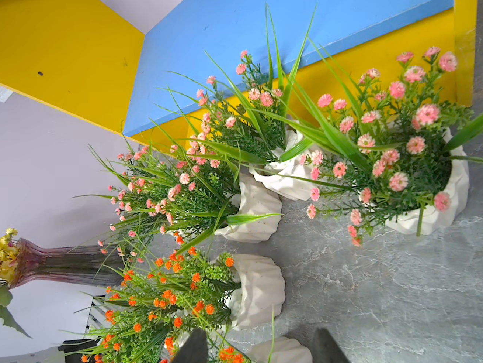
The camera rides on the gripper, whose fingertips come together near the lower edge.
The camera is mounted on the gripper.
* **lateral gap from the fingertips to the blue board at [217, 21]:** 2.1in left
* **the white faceted pot at [259, 199] separation from fingertips:** 9.7in
* **gripper advance to level with the blue board:** 12.4in
